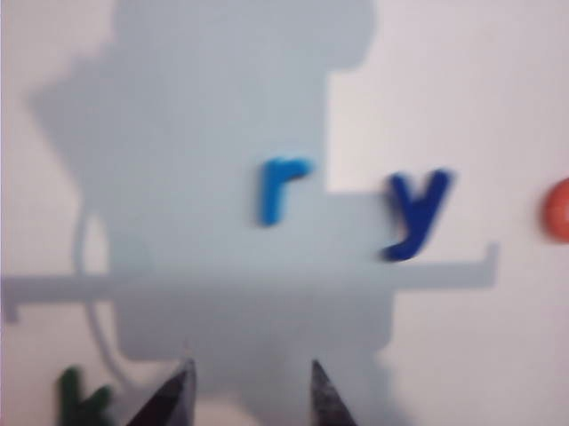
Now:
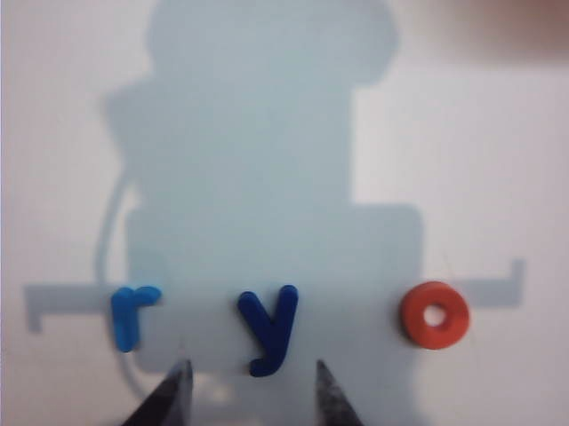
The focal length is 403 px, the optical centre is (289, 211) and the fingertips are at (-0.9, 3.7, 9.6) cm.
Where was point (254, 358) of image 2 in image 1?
[388, 245]
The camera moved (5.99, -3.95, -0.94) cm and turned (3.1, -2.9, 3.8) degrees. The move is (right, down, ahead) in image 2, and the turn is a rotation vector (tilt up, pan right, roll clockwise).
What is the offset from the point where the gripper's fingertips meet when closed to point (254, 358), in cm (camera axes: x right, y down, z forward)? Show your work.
Same point in image 1: (388, 245)
Lens distortion: small
With the camera's turn undone = (388, 245) rotated by (-3.1, 2.9, -3.8) degrees = (413, 260)
Shift in x = 413 - 254 = 159 px
Pixels from centre = 413 - 289 = 124 px
Depth = (focal length · move right - pixels from centre · move ahead) / shift = (403 · 5.99 - 124 · (-0.94)) / 159 = (2413.97 - (-116.56)) / 159 = 2530.53 / 159 = 15.9 cm
Right of the camera = (x - centre x) · depth / focal length = (254 - 289) · 15.9 / 403 = -1.4 cm
Down from the camera = (y - centre y) · depth / focal length = (358 - 211) · 15.9 / 403 = 5.8 cm
From the fingertips = (right, down, depth) - fingertips = (-1.4, 5.8, 15.9) - (-0.9, 3.7, 9.6) = (-0.5, 2.1, 6.3) cm
Would closing now pinch that exact spot? no
